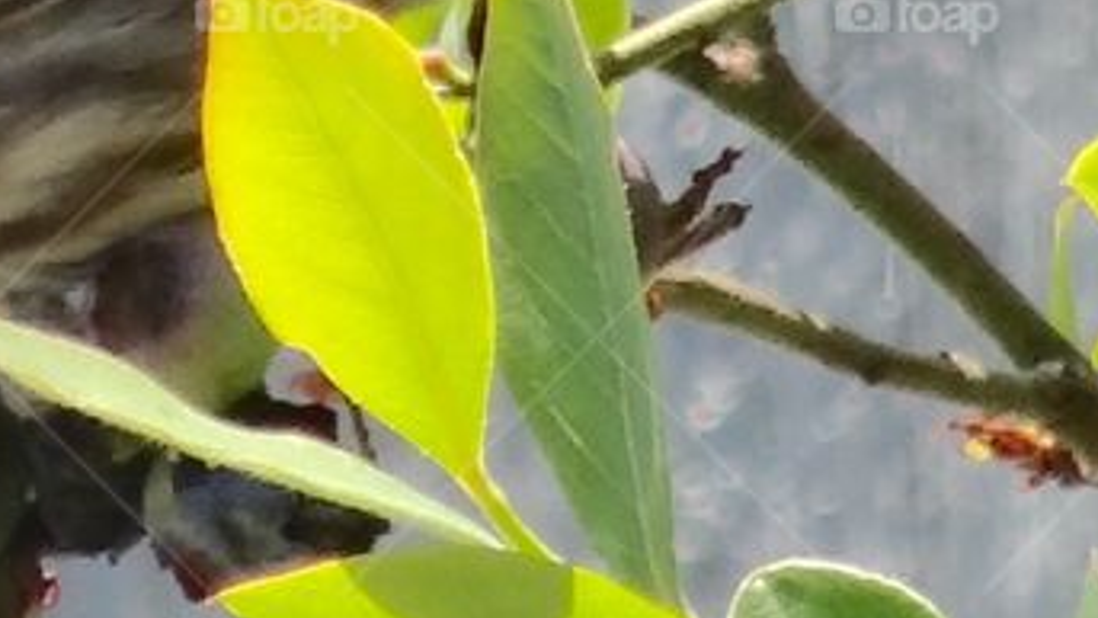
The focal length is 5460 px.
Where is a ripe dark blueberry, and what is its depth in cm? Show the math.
Pixel: (241, 526)
Endpoints: (142, 513), (376, 539)
Size in pixels = sqrt((376 - 142)^2 + (539 - 513)^2) = 235 px
True size ≈ 1.2 cm
Depth = focal length * true size / size in pixels = 5460 * 1.2 / 235 = 27.9 cm
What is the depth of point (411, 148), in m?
0.207
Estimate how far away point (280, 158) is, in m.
0.209
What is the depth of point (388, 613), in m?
0.200
